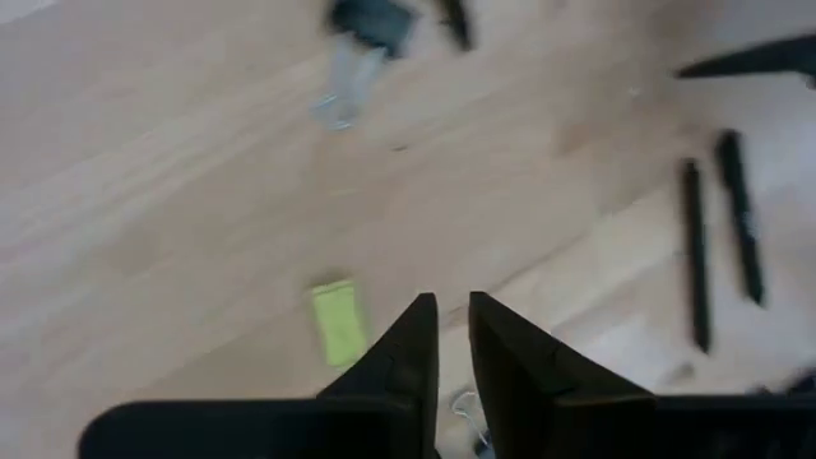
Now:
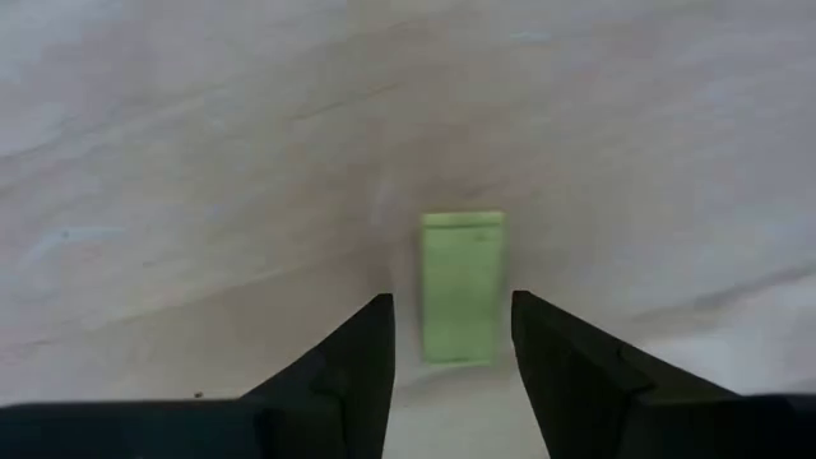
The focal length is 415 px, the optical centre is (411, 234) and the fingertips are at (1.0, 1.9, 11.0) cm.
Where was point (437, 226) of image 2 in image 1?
[321, 292]
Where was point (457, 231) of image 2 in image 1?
[328, 294]
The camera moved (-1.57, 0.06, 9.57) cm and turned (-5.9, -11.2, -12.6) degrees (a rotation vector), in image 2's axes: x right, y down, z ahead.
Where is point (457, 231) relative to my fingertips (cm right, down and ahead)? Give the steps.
In image 1: (328, 294)
Lens distortion: small
Without the rotation = (328, 294) rotated by (5.9, 11.2, 12.6) degrees = (404, 240)
Shift in x = 404 - 457 = -53 px
Pixels from centre = 404 - 411 = -7 px
Depth = (focal length * move right - pixels from centre * move ahead) / shift = (415 * (-1.57) - (-7) * 9.57) / (-53) = (-651.55 - (-66.99)) / (-53) = -584.56 / (-53) = 11.0 cm
Right of the camera = (x - centre x) * depth / focal length = (457 - 411) * 11.0 / 415 = 1.2 cm
Down from the camera = (y - centre y) * depth / focal length = (231 - 234) * 11.0 / 415 = -0.1 cm
Offset = (right, down, depth) - fingertips = (1.2, -0.1, 11.0) - (1.0, 1.9, 11.0) = (0.2, -2.0, 0.0) cm
Between the fingers? no
